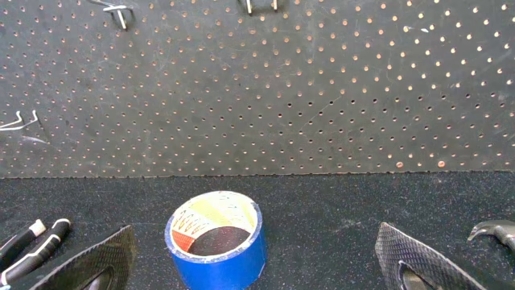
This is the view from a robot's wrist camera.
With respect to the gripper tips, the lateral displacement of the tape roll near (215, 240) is 0.048 m to the left.
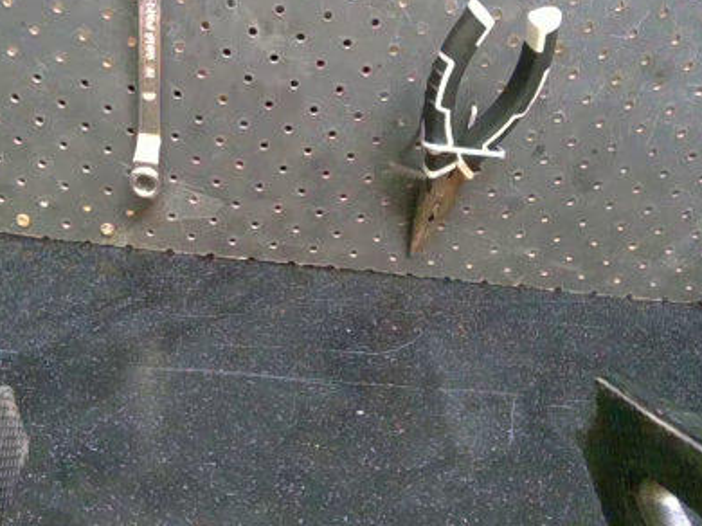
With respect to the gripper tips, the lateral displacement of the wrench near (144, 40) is 0.092 m to the left.
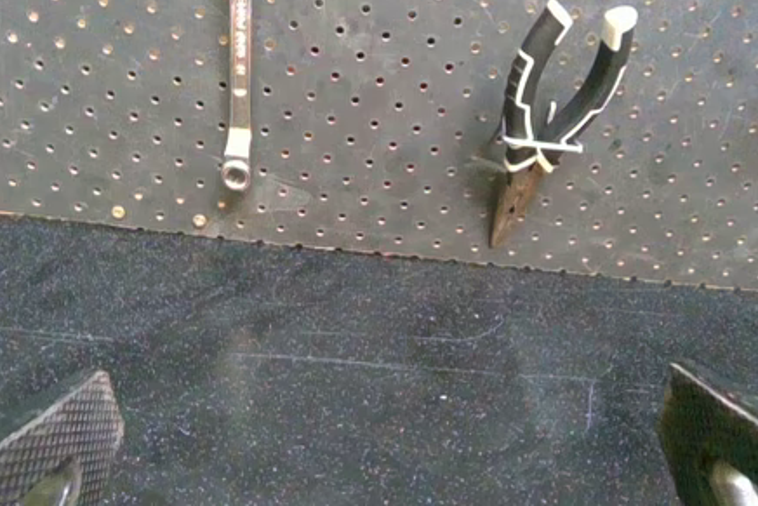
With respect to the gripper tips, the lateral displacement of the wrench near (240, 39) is 0.089 m to the left.
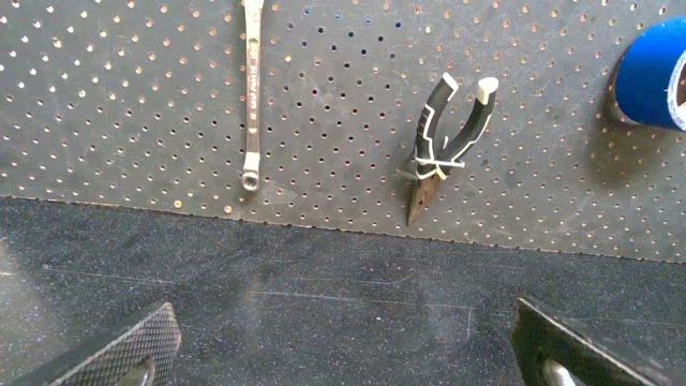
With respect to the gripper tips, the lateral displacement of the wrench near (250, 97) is 0.092 m to the left.
